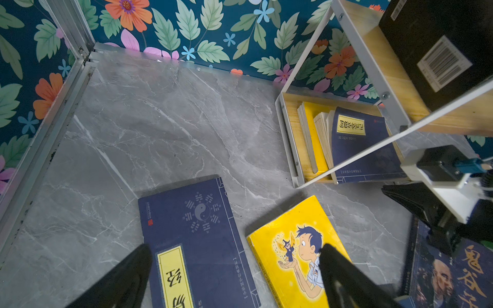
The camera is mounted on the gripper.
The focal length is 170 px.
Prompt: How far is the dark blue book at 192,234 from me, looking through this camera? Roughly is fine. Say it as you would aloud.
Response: Two hundred fifty millimetres

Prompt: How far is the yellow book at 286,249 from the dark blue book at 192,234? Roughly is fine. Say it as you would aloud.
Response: One hundred fifty millimetres

